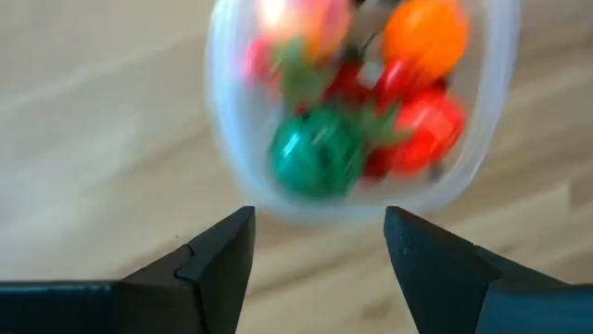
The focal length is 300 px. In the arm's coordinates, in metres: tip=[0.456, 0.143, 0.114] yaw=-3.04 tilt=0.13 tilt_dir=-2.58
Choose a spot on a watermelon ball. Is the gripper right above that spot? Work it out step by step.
Watermelon ball: pixel (318, 142)
Where the gripper would land: (306, 176)
Offset right in the image ≈ 0.007 m
Offset up in the image ≈ 0.018 m
Image right, in the arm's axes = (cos(yaw), sin(yaw)) = (cos(-3.04), sin(-3.04)) = (-0.995, -0.101)
Image up, in the arm's axes = (-sin(yaw), cos(yaw)) = (0.101, -0.995)
Move = offset right * image right + offset up * image up = 0.007 * (-0.995, -0.101) + 0.018 * (0.101, -0.995) = (-0.005, -0.019) m
New position = tip + move = (0.456, 0.143) + (-0.005, -0.019) = (0.451, 0.124) m
Distance to move = sqrt((-0.005)^2 + (-0.019)^2) = 0.01965 m
Lined up (within 0.02 m)? 0.01965 < 0.02, so yes
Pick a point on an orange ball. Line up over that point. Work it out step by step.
Orange ball: pixel (427, 28)
Where the gripper would land: (306, 176)
Offset right in the image ≈ 0.070 m
Offset up in the image ≈ 0.076 m
Image right, in the arm's axes = (cos(yaw), sin(yaw)) = (cos(-3.04), sin(-3.04)) = (-0.995, -0.101)
Image up, in the arm's axes = (-sin(yaw), cos(yaw)) = (0.101, -0.995)
Move = offset right * image right + offset up * image up = 0.070 * (-0.995, -0.101) + 0.076 * (0.101, -0.995) = (-0.062, -0.083) m
New position = tip + move = (0.456, 0.143) + (-0.062, -0.083) = (0.394, 0.060) m
Distance to move = sqrt((-0.062)^2 + (-0.083)^2) = 0.104 m
Already lined up (within 0.02 m)? 0.104 >= 0.02, so no
